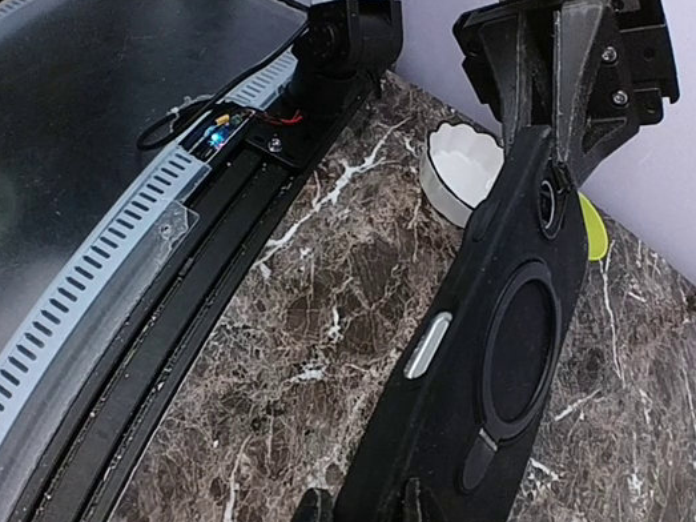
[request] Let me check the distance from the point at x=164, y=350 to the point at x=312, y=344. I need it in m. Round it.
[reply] About 0.11 m.
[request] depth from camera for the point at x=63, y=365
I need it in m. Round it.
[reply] About 0.27 m.
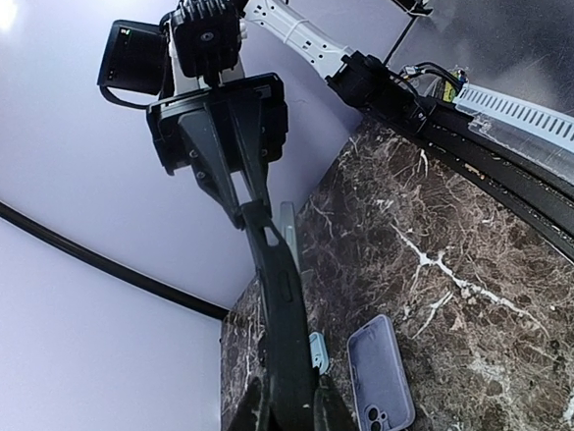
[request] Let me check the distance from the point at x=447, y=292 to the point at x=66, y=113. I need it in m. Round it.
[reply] About 0.88 m.
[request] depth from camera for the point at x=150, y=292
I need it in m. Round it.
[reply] About 0.94 m.
